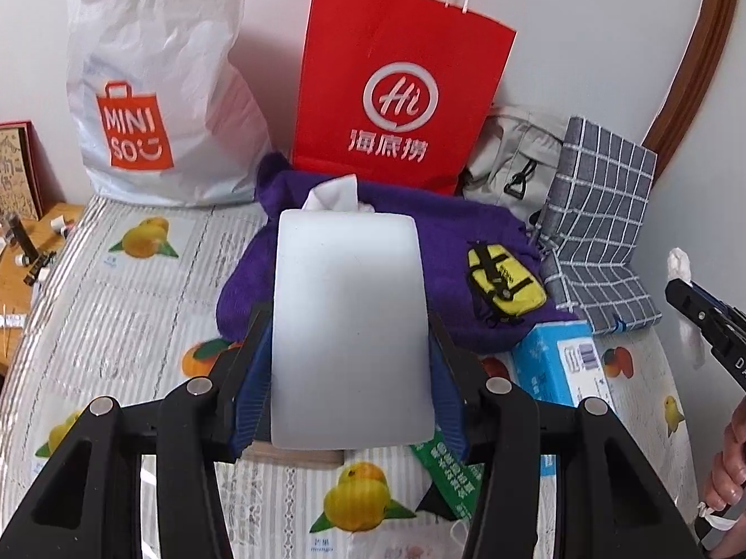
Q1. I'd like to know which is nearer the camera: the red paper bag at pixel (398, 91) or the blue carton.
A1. blue carton

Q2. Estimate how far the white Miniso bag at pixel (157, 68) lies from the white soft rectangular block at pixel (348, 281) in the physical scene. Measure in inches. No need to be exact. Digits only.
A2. 10

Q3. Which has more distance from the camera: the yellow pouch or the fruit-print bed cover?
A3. yellow pouch

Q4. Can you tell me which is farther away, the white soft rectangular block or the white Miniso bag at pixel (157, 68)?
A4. white Miniso bag

